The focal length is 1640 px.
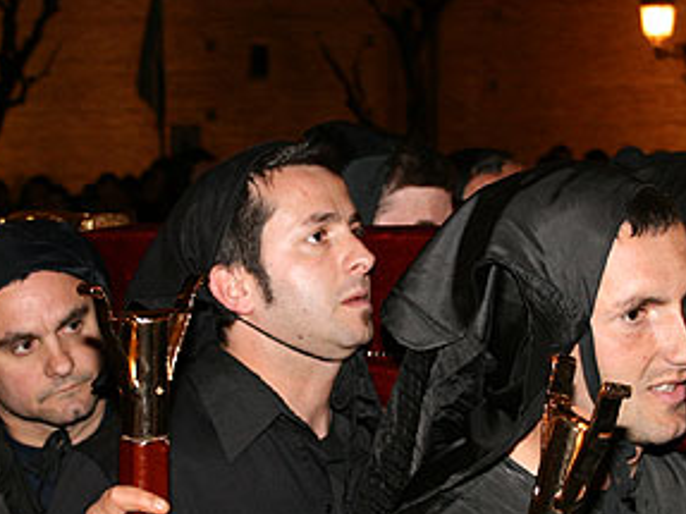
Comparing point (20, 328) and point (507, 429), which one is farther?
point (20, 328)

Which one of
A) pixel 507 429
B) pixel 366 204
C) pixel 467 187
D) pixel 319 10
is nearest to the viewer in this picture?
pixel 507 429

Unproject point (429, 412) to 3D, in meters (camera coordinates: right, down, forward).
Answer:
(0.13, 0.24, 2.53)

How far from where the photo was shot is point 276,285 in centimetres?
304

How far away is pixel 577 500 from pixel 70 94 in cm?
3162

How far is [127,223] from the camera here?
3.99 meters

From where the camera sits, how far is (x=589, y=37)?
29389 mm

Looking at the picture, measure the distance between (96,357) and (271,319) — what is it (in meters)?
0.56

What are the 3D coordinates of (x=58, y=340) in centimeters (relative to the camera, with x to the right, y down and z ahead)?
(-59, 17, 337)

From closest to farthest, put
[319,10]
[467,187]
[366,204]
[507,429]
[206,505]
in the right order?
[507,429]
[206,505]
[366,204]
[467,187]
[319,10]

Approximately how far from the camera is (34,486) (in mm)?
3377

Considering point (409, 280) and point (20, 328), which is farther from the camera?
point (20, 328)

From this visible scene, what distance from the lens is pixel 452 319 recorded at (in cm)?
245

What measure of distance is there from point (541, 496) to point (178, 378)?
5.51 ft

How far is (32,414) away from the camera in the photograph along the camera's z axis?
3.36 m

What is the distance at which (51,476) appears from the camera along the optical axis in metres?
3.39

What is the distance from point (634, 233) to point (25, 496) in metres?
1.54

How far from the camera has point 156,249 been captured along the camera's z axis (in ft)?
10.8

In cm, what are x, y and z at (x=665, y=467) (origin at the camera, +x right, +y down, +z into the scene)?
(52, 34, 259)

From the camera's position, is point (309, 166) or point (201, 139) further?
point (201, 139)

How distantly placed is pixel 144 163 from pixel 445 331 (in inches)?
1175

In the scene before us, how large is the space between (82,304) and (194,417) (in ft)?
1.87

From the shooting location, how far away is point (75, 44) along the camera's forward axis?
106ft
